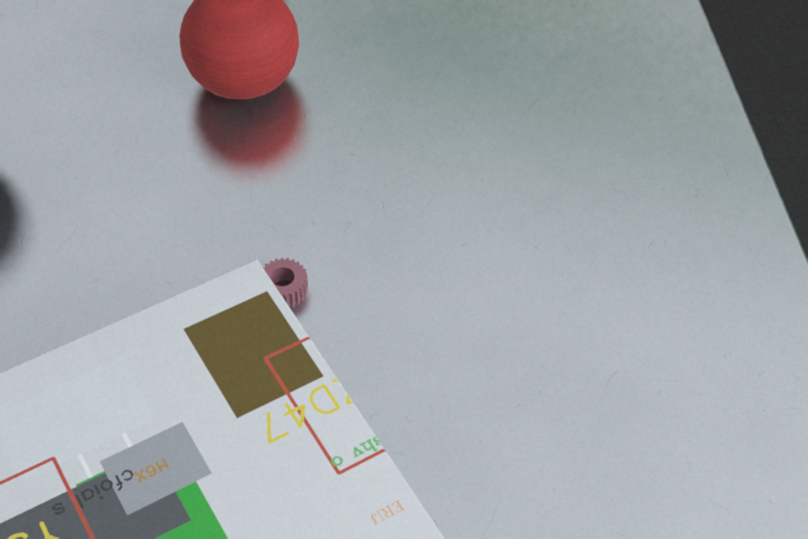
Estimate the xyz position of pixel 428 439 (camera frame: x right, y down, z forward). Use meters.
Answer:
(0.011, 0.077, 0.588)

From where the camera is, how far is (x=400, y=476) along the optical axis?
51.1 centimetres

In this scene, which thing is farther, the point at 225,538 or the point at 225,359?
the point at 225,359

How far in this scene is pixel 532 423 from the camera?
0.594m

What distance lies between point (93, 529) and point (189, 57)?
288 millimetres

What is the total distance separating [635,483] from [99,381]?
0.238 m

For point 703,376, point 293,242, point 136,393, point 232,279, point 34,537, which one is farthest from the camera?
point 293,242

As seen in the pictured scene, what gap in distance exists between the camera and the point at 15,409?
0.528 metres

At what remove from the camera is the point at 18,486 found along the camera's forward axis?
50.7 cm

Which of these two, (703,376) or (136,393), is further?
(703,376)

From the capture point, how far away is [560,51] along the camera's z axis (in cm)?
74.8

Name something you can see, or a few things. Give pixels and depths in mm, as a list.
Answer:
- gear (289, 274): 639 mm

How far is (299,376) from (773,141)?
4.064 feet

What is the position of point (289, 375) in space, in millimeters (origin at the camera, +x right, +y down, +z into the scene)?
(-48, 44, 540)

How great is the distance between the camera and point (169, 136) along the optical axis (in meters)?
0.704

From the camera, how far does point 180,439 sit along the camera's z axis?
52.0cm

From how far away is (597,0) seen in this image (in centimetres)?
77.7

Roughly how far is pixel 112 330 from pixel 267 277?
2.79 inches
